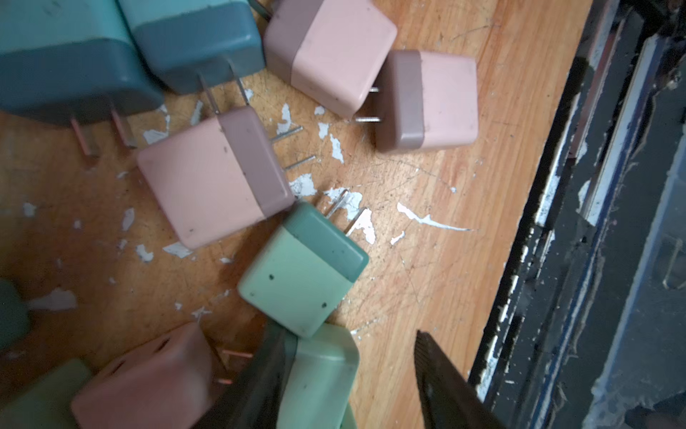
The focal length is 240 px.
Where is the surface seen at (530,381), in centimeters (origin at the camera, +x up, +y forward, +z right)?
(-12.2, 18.0, 13.7)

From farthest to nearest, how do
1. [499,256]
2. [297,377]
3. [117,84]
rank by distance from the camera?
1. [499,256]
2. [297,377]
3. [117,84]

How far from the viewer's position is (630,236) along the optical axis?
190 mm

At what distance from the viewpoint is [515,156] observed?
0.156 m

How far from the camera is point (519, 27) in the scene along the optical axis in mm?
149

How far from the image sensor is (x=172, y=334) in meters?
0.108

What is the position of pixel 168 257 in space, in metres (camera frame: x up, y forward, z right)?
(-0.022, 0.111, -0.082)

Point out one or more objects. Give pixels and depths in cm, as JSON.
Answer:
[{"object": "mint plug", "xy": [319, 375], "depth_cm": 10.7}]

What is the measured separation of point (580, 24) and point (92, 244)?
11.88 inches

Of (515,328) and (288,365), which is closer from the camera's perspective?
(288,365)

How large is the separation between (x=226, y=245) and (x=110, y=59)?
0.076 metres

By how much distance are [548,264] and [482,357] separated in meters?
0.079

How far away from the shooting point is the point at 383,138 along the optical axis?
120 mm

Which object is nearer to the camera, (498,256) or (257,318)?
(257,318)

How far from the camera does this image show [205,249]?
0.115 m

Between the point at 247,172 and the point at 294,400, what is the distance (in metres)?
0.093

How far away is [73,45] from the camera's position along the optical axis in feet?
0.252

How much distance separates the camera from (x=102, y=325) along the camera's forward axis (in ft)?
0.350
